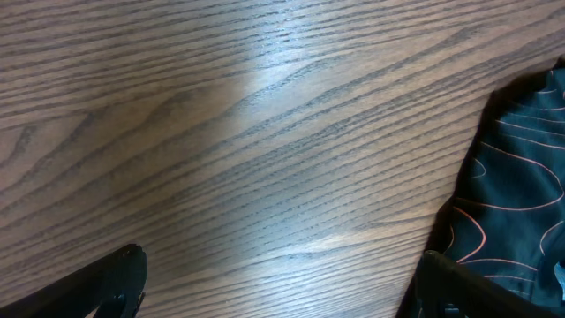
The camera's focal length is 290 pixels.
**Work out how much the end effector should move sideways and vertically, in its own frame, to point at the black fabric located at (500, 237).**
right by 17.5 cm, down by 8.4 cm

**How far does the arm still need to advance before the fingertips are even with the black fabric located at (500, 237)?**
~10.7 cm

